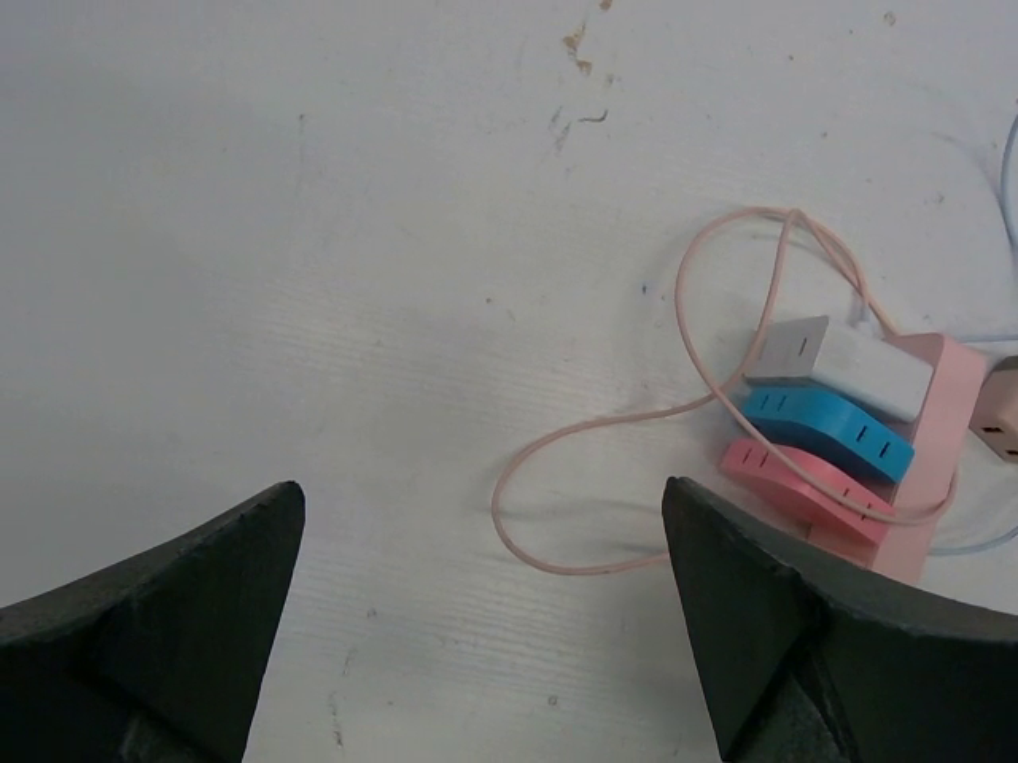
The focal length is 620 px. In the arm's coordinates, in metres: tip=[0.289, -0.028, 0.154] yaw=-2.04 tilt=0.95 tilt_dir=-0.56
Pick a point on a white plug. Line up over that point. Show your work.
White plug: at (807, 350)
Spot straight below the gripper: (461, 470)
Offset right in the picture ≈ 0.146 m
Offset up in the picture ≈ 0.052 m
Picture right, in the arm's axes = (cos(yaw), sin(yaw)) = (cos(-2.04), sin(-2.04)) = (-0.452, -0.892)
Picture up, in the arm's axes = (-sin(yaw), cos(yaw)) = (0.892, -0.452)
Move = offset right * picture right + offset up * picture up = 0.146 * (-0.452, -0.892) + 0.052 * (0.892, -0.452) = (-0.020, -0.154) m
Target = tip + move = (0.289, -0.028) + (-0.020, -0.154) = (0.269, -0.182) m
Distance to move = sqrt((-0.020)^2 + (-0.154)^2) = 0.155 m
Lined up already (within 0.02 m)? 0.155 >= 0.02, so no
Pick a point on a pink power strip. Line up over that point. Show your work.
Pink power strip: at (896, 552)
Spot straight below the gripper: (461, 470)
Offset right in the picture ≈ 0.184 m
Offset up in the picture ≈ -0.035 m
Picture right, in the arm's axes = (cos(yaw), sin(yaw)) = (cos(-2.04), sin(-2.04)) = (-0.452, -0.892)
Picture up, in the arm's axes = (-sin(yaw), cos(yaw)) = (0.892, -0.452)
Move = offset right * picture right + offset up * picture up = 0.184 * (-0.452, -0.892) + (-0.035) * (0.892, -0.452) = (-0.114, -0.148) m
Target = tip + move = (0.289, -0.028) + (-0.114, -0.148) = (0.175, -0.176) m
Distance to move = sqrt((-0.114)^2 + (-0.148)^2) = 0.187 m
Lined up already (within 0.02 m)? 0.187 >= 0.02, so no
